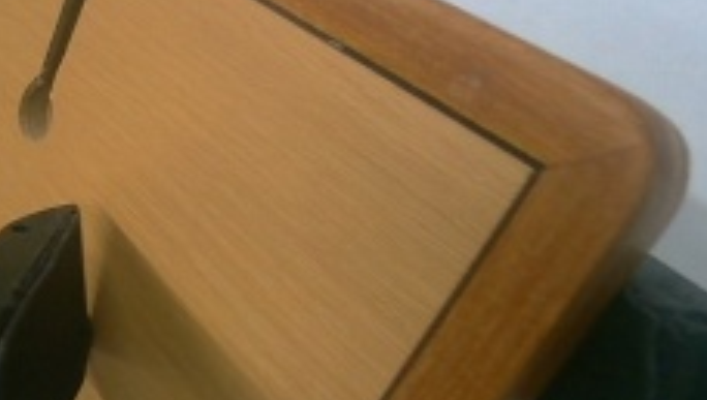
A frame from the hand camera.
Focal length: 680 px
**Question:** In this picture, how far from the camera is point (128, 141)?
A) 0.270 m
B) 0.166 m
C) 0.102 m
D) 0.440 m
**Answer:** C

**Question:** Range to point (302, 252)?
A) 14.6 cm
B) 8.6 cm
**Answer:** B

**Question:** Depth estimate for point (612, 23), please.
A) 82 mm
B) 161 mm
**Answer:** B

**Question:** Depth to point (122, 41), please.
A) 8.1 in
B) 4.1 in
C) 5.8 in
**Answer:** B

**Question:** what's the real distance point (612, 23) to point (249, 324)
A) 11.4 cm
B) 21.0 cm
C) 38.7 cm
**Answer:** A

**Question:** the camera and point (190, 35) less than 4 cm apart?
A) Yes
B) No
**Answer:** B

